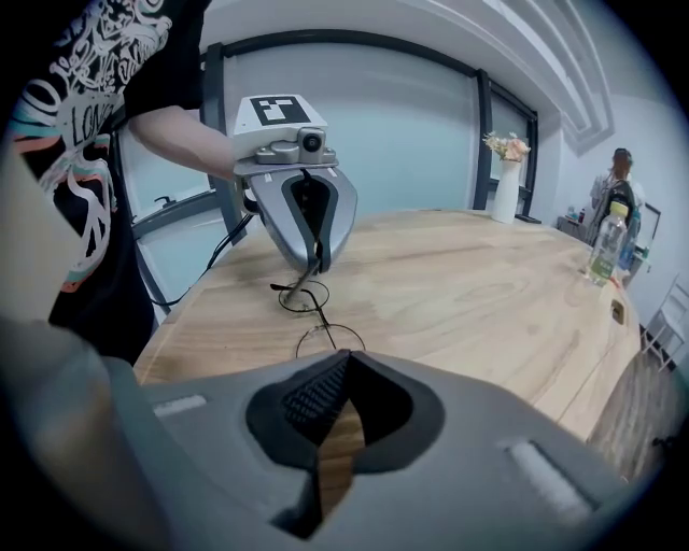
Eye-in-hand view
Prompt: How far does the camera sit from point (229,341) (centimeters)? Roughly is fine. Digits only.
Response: 13

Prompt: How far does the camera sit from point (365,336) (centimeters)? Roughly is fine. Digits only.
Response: 14

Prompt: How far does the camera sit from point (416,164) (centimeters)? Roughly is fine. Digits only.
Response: 90

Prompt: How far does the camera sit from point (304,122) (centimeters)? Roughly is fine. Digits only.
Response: 13

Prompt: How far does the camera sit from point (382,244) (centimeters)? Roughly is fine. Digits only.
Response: 32

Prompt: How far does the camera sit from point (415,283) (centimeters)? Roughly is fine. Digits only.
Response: 20

